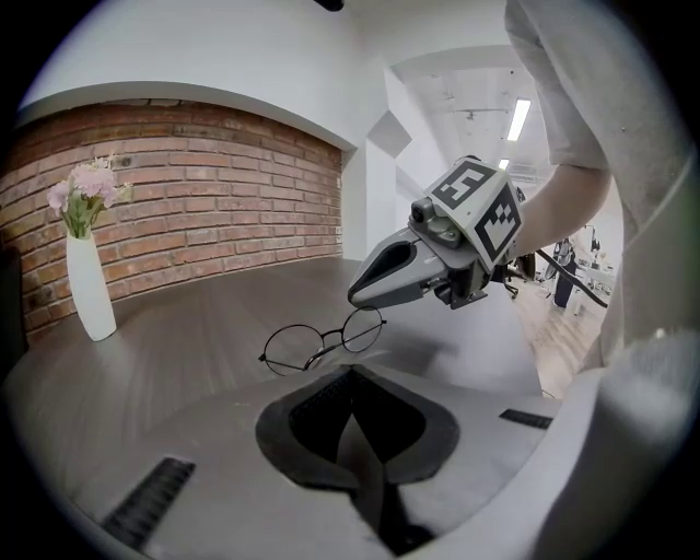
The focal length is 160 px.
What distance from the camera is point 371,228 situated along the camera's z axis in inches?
39.39

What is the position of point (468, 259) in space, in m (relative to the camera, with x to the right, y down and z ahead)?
(0.098, -0.017, 0.120)

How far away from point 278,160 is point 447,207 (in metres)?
0.848

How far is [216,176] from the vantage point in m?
0.462

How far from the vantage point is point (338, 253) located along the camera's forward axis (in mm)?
1098

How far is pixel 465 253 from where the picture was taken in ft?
0.410

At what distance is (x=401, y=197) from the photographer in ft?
5.744

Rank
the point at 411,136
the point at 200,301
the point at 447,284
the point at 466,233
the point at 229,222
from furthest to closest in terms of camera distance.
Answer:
the point at 411,136 → the point at 229,222 → the point at 200,301 → the point at 447,284 → the point at 466,233

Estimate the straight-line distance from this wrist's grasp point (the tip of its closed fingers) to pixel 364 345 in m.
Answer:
0.083

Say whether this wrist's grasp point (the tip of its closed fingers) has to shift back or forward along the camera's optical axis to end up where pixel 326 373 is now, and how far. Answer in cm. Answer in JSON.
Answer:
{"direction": "back", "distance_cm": 1.8}

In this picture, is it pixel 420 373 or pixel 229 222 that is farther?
pixel 229 222

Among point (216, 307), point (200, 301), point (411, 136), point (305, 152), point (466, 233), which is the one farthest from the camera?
point (411, 136)

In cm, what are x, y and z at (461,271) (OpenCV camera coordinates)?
(10.4, -0.8, 14.0)

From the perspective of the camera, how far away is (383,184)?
3.355ft

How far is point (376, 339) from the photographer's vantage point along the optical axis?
0.651ft

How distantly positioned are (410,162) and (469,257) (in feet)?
6.063

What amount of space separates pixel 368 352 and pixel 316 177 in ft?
3.188

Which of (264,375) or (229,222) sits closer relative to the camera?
(264,375)

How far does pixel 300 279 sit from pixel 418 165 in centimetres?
196.9

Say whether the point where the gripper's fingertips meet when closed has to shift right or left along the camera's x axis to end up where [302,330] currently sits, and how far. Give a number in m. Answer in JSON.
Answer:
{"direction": "left", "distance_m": 0.076}

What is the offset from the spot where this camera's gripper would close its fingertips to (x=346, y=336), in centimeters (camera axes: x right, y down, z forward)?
(-1.6, 2.0, 9.7)

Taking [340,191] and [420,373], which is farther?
[340,191]

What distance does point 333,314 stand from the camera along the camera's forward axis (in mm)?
263

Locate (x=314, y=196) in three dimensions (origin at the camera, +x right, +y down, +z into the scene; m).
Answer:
(-0.213, -0.478, 0.857)

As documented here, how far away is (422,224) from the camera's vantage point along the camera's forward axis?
164 mm

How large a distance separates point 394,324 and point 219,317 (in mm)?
291

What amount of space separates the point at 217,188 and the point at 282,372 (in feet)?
2.363
